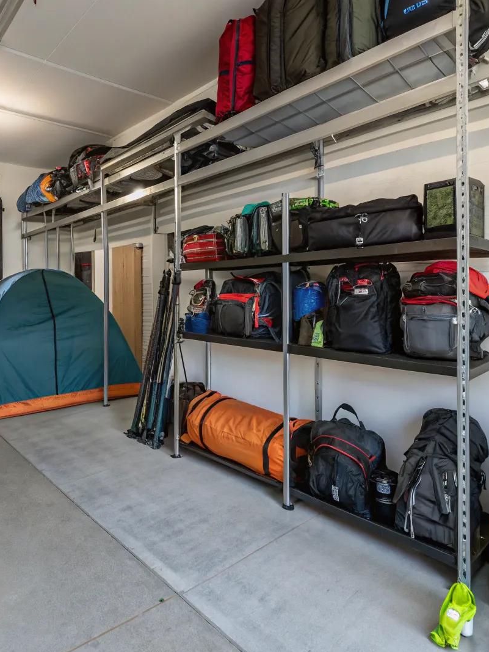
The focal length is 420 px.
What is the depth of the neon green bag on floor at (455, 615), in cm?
139.8
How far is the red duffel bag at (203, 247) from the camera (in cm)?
298.2
